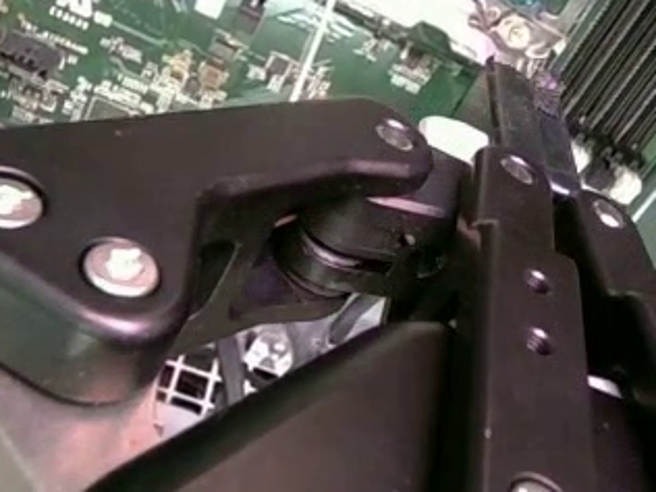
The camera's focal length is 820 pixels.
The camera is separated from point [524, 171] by one hundred nineteen millimetres.
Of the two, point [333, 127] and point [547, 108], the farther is point [547, 108].
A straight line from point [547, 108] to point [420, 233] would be fifty-two millimetres long.
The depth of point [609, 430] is eighty-seven millimetres.
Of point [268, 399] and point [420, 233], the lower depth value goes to point [268, 399].
